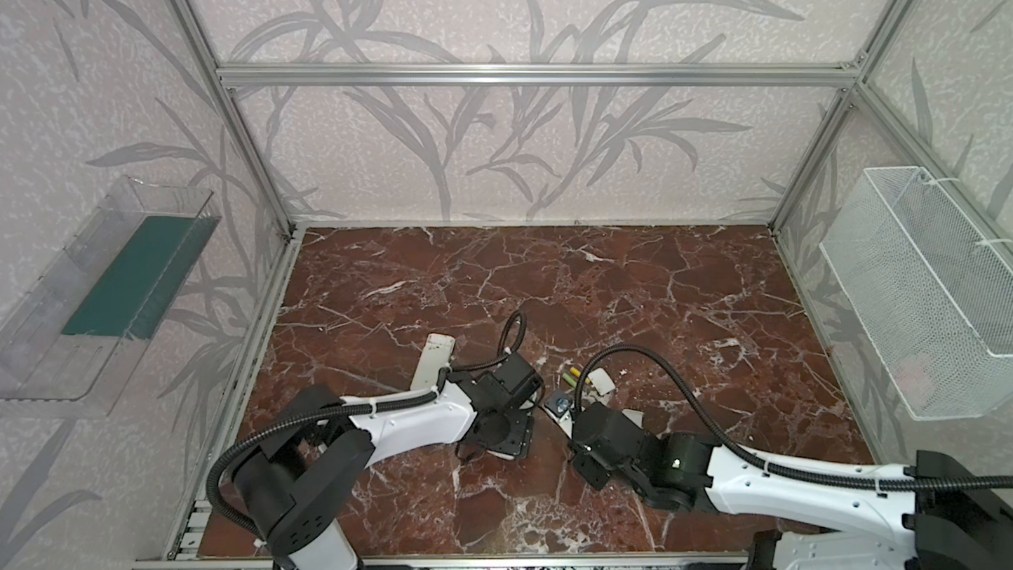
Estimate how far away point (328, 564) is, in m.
0.633
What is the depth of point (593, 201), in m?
1.251
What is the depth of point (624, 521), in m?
0.827
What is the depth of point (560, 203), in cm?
125.4
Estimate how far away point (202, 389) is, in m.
0.965
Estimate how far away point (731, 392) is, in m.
0.974
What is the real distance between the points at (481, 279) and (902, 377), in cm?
75.8
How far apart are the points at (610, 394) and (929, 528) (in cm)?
56.9
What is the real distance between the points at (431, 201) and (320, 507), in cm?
87.1
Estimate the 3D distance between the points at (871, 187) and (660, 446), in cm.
52.7
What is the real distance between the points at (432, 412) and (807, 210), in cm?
103.0
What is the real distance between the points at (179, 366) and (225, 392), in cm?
14.7
